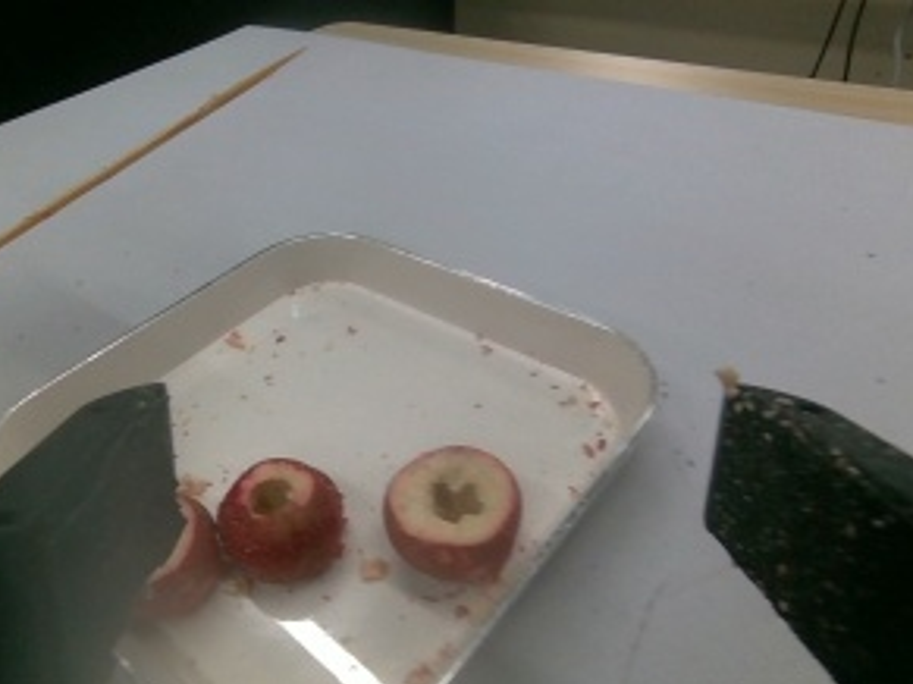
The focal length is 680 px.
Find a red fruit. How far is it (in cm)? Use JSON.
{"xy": [280, 509], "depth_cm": 15.7}
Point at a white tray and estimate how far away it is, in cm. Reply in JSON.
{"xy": [349, 356], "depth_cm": 22.6}
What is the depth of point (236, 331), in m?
0.244
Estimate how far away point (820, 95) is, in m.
0.388
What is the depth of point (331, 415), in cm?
20.6
